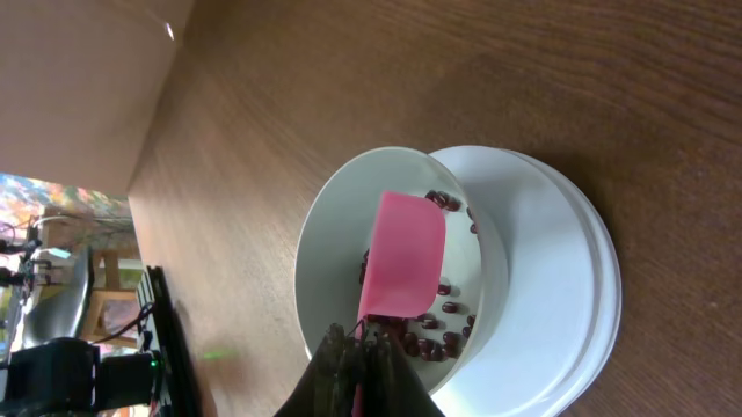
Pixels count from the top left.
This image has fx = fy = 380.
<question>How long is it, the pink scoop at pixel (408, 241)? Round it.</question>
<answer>2 in</answer>
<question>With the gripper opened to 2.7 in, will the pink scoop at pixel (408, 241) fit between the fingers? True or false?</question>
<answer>true</answer>
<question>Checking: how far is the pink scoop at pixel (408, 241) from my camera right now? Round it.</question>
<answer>6 in</answer>
